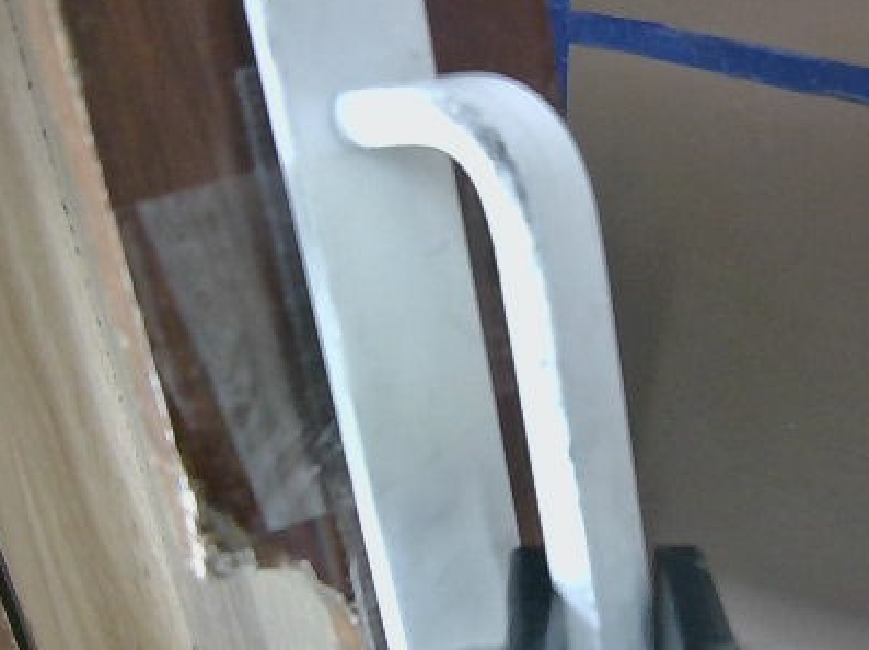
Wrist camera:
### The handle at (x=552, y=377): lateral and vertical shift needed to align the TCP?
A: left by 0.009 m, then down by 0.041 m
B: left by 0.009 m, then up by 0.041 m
B: left by 0.009 m, then up by 0.041 m

